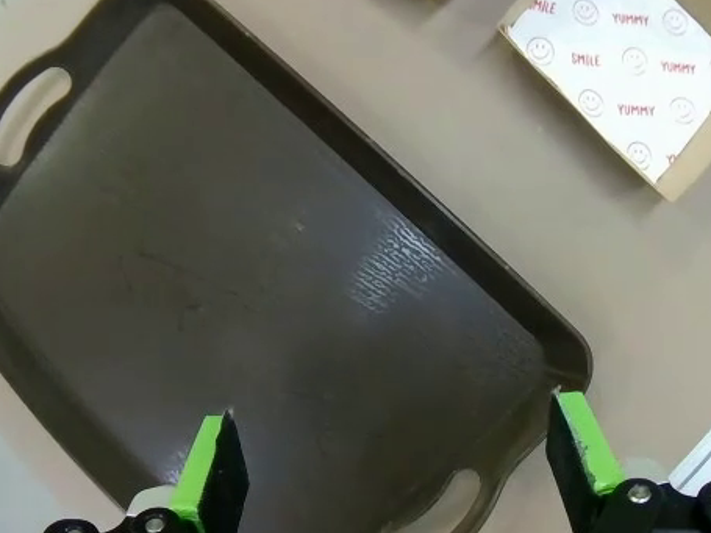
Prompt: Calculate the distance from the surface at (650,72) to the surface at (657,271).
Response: 5.0 in or so.

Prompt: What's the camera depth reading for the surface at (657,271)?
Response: Roughly 12.5 in.

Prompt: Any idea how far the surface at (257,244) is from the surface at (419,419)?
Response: 5.7 in

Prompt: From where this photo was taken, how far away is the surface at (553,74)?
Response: 12.2 in from the camera.

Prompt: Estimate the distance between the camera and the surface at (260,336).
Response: Looks like 13.5 in.

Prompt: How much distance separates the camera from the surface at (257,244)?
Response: I'd say 13.3 in.

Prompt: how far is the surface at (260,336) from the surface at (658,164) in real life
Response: 10.5 in or so.

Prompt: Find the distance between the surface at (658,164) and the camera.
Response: The camera is 12.2 in from the surface at (658,164).

